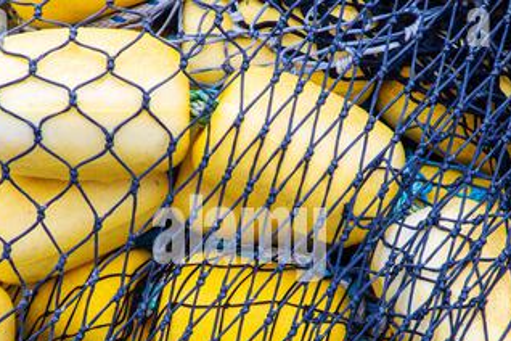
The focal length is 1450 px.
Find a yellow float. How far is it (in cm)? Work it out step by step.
Pixel: (290, 161)
Endpoints: (188, 155), (399, 169)
Size in the image = √((399 − 188)² + (169 − 155)²) = 211 px
Physical size ≈ 18.5 cm
Depth = focal length × physical size / size in the image = 1450 × 18.5 / 211 = 127.1 cm
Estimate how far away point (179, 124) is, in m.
1.250
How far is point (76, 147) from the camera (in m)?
1.235
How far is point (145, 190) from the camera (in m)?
1.288
